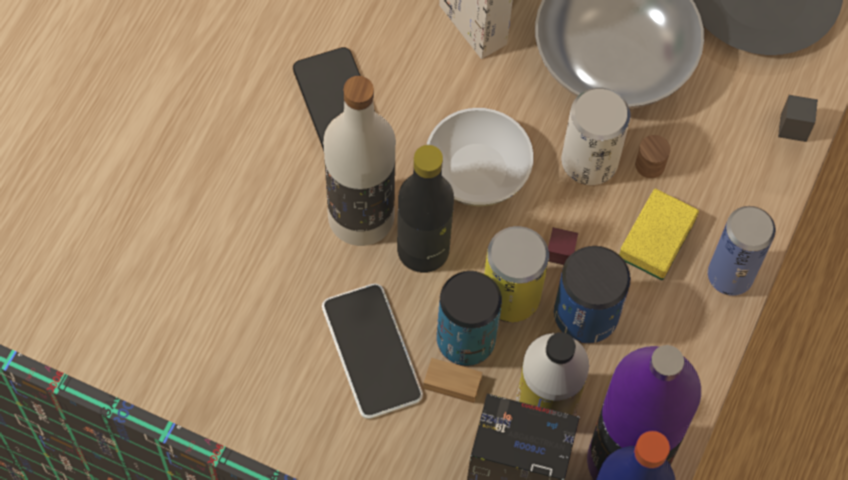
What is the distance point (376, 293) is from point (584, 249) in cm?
24.6

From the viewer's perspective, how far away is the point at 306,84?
2205 mm

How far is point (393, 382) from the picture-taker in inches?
80.96

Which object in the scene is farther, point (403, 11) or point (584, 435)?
point (403, 11)

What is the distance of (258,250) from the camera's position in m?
2.13

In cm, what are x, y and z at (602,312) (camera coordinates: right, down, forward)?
(19.0, 7.7, 200.1)

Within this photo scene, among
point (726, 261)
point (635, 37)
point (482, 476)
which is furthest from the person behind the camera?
point (635, 37)

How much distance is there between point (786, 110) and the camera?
2.16 metres

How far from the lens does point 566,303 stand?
2.02 m

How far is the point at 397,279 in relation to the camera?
6.940 feet

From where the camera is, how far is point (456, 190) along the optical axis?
7.066ft

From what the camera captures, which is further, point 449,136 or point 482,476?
point 449,136

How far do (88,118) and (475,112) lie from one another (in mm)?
451

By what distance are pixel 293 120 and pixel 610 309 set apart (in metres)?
0.46

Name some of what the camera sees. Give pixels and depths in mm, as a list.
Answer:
- can (741,250): 2002 mm

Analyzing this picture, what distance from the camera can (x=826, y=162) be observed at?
3.18 m

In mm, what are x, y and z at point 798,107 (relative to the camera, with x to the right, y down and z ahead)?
(431, -152, 2161)

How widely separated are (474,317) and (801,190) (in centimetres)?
45.7
